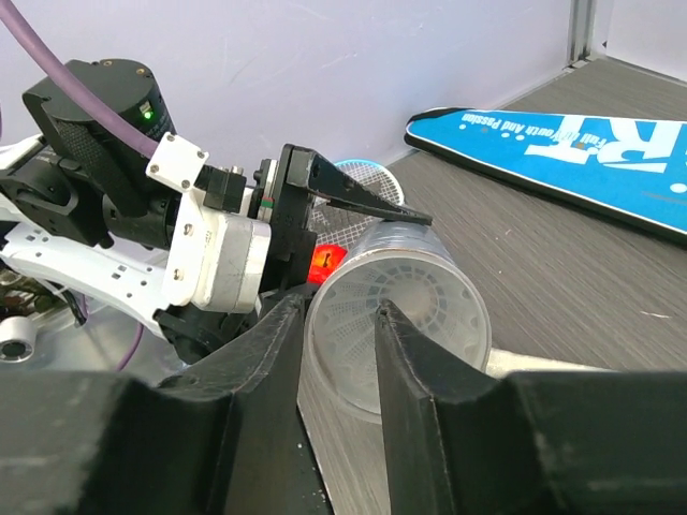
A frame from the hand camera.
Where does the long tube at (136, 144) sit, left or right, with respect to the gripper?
Left!

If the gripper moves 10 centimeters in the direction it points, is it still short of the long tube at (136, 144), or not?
no

